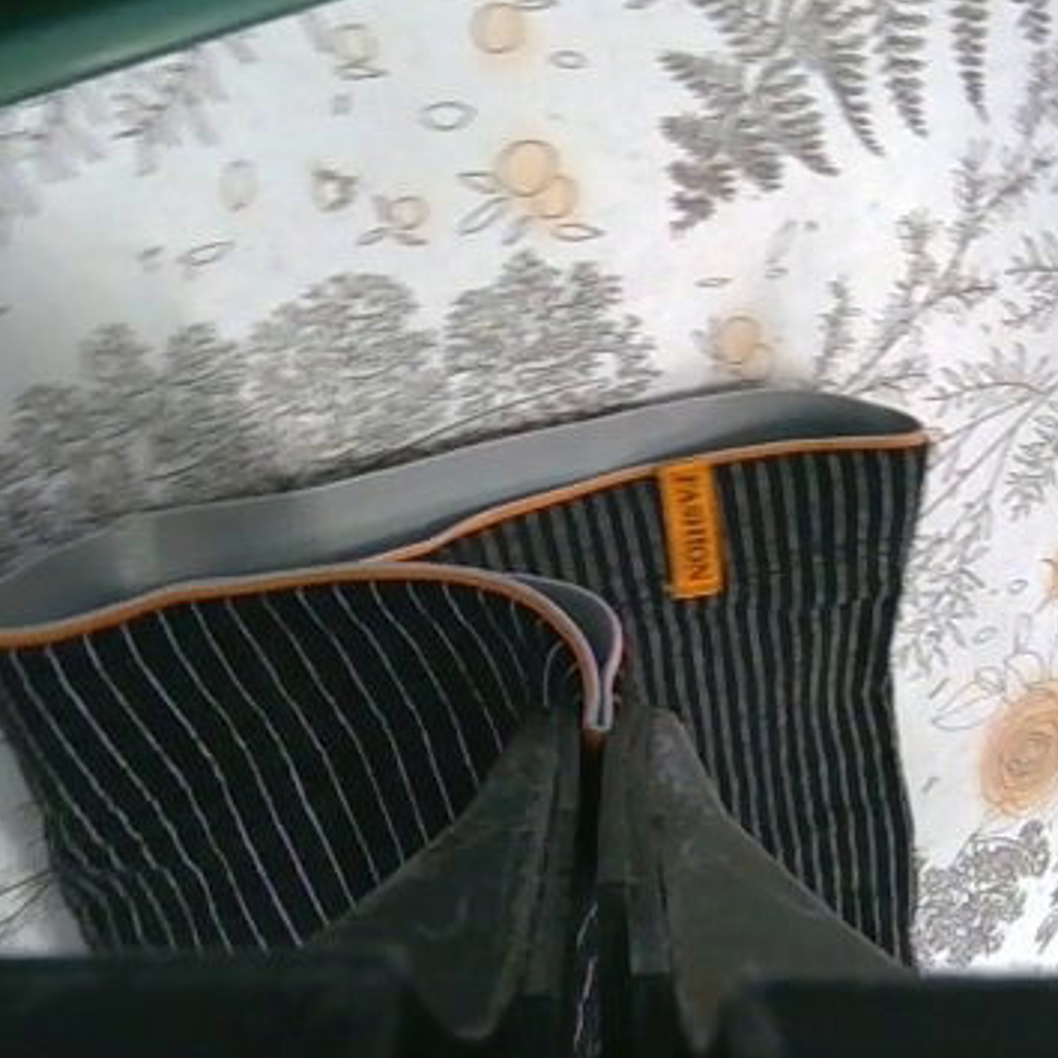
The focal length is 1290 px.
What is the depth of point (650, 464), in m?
0.259
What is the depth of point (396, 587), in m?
0.203
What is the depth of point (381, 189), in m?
0.222
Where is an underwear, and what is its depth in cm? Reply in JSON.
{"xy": [273, 664], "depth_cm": 20.4}
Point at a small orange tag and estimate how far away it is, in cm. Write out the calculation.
Position in the image: (688, 485)
Edges: (684, 464), (699, 595)
Size in pixels = √((699 - 684)² + (595 - 464)²) = 132 px
Real size ≈ 2.9 cm
Depth = focal length · real size / size in pixels = 1290 · 2.9 / 132 = 28.3 cm
